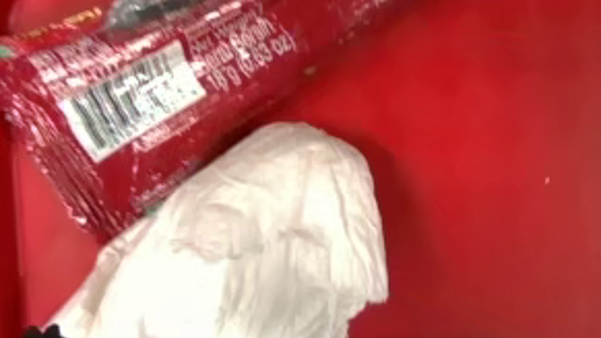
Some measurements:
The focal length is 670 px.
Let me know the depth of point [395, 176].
~181 millimetres
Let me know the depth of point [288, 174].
~154 millimetres
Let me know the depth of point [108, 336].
~159 millimetres
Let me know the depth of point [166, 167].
~164 millimetres
